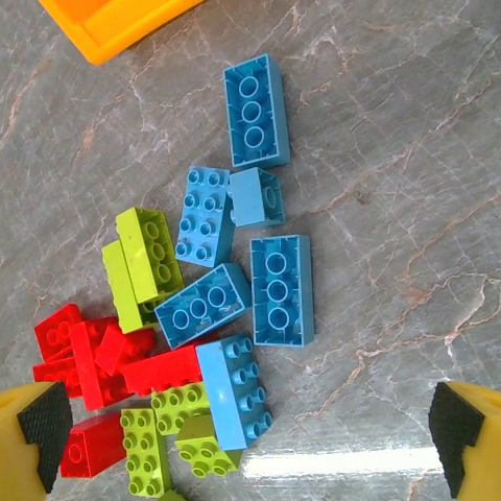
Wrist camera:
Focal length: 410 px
Pushing the lime green brick at pixel <144, 444> leftward: does that bring it nearer the image centre?
A) no
B) yes
A) no
If the image's left-right axis were reversed, which side of the lime green brick at pixel <144, 444> would the long blue brick at pixel <283, 320> be on: left or right?
A) left
B) right
A) left
If a gradient fades the image to black at its bottom edge, which of the long blue brick at pixel <283, 320> or the lime green brick at pixel <144, 444> would be dimmed more?
A) the lime green brick
B) the long blue brick
A) the lime green brick
